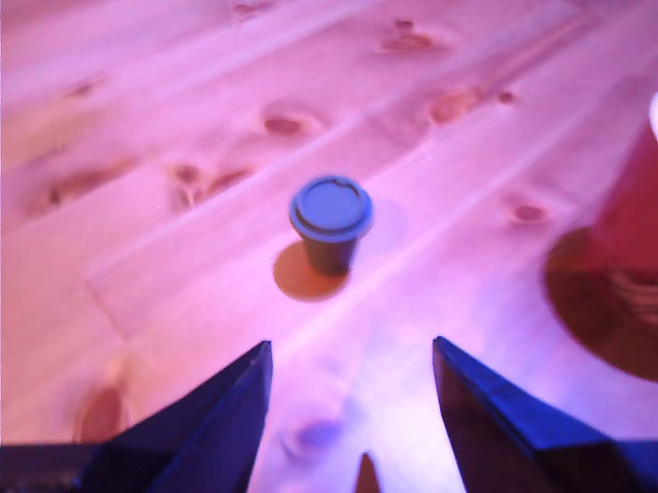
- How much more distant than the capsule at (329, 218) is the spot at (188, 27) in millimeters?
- Approximately 164 mm.
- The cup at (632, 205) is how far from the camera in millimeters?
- About 185 mm.
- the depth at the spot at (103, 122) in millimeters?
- Estimated at 290 mm.
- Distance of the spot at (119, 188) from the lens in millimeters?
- 257 mm or so.
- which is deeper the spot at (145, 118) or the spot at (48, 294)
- I'd go with the spot at (145, 118).
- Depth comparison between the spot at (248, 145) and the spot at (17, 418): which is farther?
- Farther: the spot at (248, 145)
